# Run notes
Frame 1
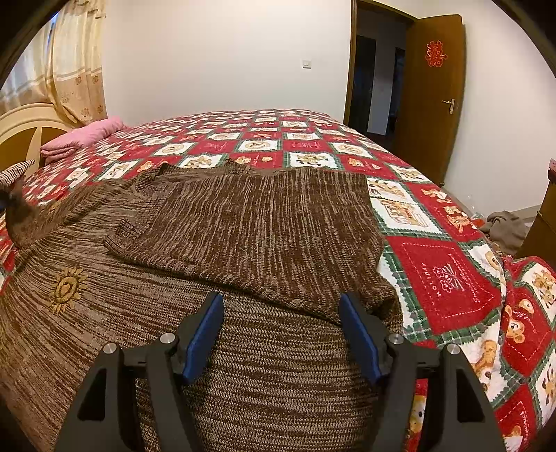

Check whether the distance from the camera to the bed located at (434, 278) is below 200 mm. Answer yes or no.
yes
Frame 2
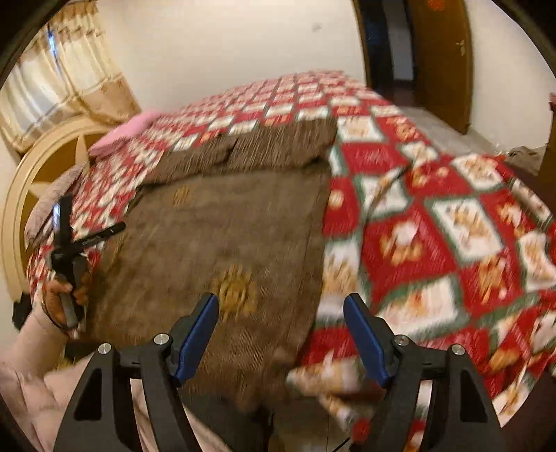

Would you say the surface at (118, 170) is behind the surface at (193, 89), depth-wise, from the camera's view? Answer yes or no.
no
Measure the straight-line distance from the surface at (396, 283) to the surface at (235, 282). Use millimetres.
156 mm
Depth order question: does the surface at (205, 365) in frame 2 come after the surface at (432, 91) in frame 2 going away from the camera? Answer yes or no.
no
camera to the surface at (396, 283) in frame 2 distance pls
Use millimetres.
156 mm
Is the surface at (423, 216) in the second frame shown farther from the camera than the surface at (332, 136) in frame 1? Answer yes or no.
no
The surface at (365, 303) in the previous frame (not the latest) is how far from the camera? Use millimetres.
103 mm
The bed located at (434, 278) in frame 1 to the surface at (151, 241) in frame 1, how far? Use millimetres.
235 mm
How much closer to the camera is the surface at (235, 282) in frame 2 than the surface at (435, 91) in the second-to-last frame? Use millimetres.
1096 mm
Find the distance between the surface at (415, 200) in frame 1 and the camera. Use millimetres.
241 mm
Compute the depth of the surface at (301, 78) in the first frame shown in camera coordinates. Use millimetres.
1681 mm
